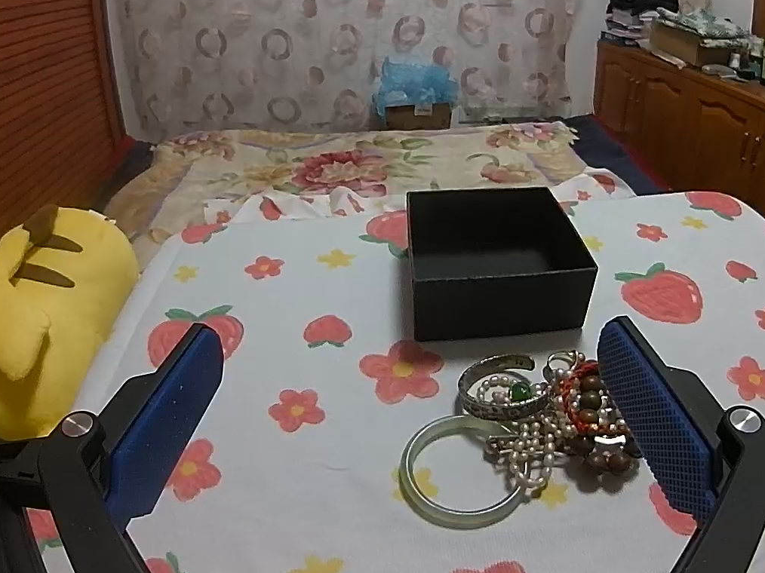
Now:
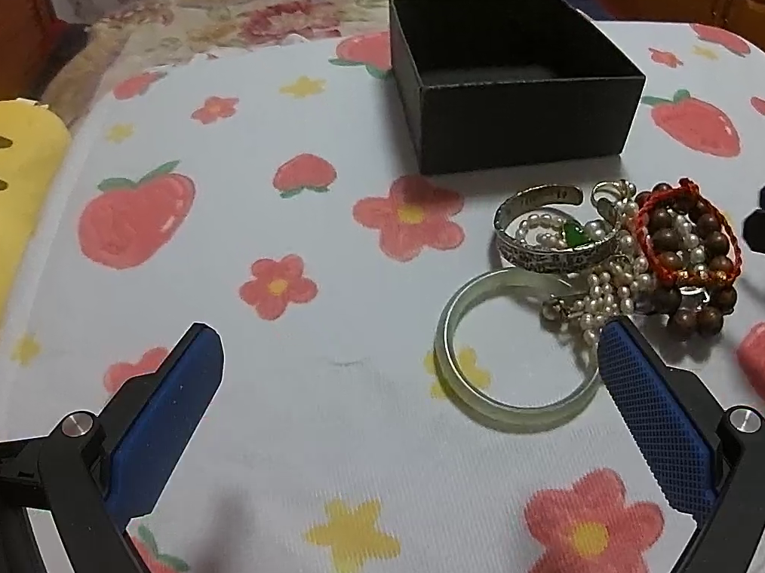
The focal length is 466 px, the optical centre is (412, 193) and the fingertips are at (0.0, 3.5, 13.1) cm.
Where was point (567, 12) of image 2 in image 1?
[553, 206]
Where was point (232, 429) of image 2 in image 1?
[245, 502]
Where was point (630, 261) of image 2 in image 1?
[557, 415]
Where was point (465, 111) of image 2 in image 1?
[448, 297]
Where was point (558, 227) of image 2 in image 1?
[511, 387]
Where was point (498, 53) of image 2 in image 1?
[496, 239]
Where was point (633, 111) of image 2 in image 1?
[589, 295]
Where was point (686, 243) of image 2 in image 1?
[603, 403]
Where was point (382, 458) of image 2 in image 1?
[350, 533]
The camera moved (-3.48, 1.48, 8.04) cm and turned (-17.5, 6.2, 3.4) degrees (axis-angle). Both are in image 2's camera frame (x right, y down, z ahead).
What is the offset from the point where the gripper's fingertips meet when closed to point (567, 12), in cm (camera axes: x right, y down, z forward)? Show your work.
In image 1: (553, 206)
Lens distortion: too large to triangulate
Depth ≈ 30.3 cm
Right of the camera ≈ 11.2 cm
Down from the camera ≈ -13.1 cm
Offset = (right, down, depth) - fingertips = (11.2, -13.1, 30.3) - (0.0, 3.5, 13.1) = (11.2, -16.6, 17.2) cm
If I closed now, would that point be between the fingertips? no
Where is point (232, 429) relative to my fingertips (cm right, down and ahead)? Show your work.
In image 1: (245, 502)
Lens distortion: too large to triangulate
Depth ≈ 15.3 cm
Right of the camera ≈ -6.9 cm
Down from the camera ≈ 9.1 cm
Offset = (right, down, depth) - fingertips = (-6.9, 9.1, 15.3) - (0.0, 3.5, 13.1) = (-6.9, 5.6, 2.2) cm
If I closed now, would that point be between the fingertips? no
